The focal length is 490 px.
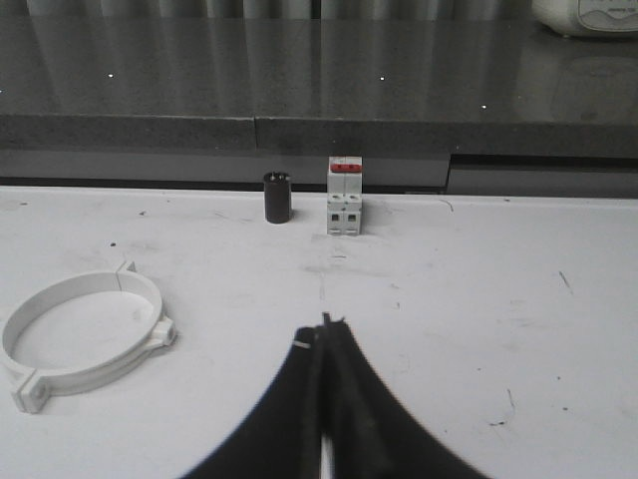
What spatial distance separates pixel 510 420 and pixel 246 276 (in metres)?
0.251

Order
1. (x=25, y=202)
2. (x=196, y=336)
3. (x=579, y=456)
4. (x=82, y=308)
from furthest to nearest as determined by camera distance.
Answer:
(x=25, y=202)
(x=82, y=308)
(x=196, y=336)
(x=579, y=456)

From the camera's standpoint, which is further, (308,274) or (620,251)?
(620,251)

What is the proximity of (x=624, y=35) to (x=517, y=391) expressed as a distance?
2.618ft

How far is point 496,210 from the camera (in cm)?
56.7

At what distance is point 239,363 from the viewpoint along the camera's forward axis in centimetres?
37.4

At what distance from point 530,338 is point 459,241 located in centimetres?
14.1

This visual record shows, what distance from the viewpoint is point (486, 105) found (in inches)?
23.11

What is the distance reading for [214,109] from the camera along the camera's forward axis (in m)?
0.580

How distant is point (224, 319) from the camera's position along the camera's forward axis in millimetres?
415

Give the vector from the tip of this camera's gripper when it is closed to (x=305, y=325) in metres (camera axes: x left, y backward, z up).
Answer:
(0.012, -0.290, -0.049)

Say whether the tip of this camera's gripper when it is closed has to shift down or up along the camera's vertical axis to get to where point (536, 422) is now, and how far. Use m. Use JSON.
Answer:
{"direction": "down", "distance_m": 0.097}

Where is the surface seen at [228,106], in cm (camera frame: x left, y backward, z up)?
(10.5, -59.1, 14.6)

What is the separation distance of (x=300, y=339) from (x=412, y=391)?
0.897 feet

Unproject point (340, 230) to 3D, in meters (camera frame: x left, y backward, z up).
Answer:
(-0.026, -0.519, -0.002)

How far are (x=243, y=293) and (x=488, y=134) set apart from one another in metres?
0.322

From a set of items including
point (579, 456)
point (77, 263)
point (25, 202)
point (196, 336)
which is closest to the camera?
point (579, 456)

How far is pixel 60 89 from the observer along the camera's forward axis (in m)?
0.648

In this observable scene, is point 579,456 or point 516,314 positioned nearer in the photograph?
point 579,456

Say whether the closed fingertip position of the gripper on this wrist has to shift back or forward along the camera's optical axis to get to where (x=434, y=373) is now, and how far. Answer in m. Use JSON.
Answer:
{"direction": "forward", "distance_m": 0.247}

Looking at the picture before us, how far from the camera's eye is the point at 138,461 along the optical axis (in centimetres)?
30.6

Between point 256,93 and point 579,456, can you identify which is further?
point 256,93

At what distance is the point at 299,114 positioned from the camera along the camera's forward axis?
566 mm

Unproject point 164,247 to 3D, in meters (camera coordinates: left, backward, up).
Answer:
(0.155, -0.506, -0.021)

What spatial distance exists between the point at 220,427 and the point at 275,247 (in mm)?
211

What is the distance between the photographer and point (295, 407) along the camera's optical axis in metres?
0.078

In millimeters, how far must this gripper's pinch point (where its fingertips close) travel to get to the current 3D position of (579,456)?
274
